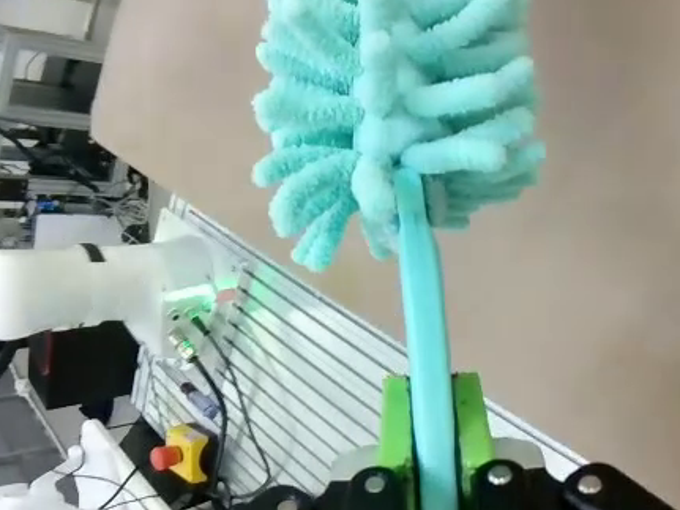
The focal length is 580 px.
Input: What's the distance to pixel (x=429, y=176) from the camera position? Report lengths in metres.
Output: Seen from the camera, pixel (x=429, y=176) lies at a depth of 0.143m.
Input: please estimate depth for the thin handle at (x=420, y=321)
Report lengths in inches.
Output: In camera coordinates, the thin handle at (x=420, y=321) has a depth of 5.1in.
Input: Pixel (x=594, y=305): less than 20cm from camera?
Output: No.
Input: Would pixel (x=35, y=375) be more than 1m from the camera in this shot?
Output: Yes.
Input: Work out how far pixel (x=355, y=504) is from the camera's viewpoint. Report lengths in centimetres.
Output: From where the picture was taken, pixel (x=355, y=504) is about 9.7cm away.
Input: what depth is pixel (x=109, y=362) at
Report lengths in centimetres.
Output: From the lens, pixel (x=109, y=362) is about 201.7cm away.
